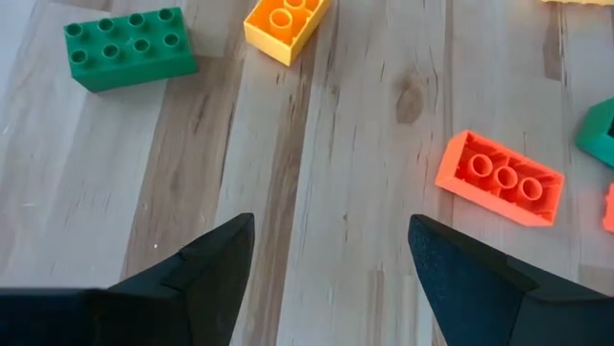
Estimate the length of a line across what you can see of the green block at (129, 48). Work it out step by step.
Real size ≈ 6.3 cm
Endpoints: (68, 60), (188, 37)
Apparent size = sqrt((188 - 68)^2 + (60 - 37)^2) = 122 px
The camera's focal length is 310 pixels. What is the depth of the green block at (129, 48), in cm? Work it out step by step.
Distance = focal length * real size / apparent size = 310 * 6.3 / 122 = 16.0 cm
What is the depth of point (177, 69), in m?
0.183
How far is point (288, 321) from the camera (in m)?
0.170
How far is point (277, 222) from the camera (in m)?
0.179
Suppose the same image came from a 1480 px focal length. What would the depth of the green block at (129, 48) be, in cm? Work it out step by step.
Distance = focal length * real size / apparent size = 1480 * 6.3 / 122 = 76.4 cm
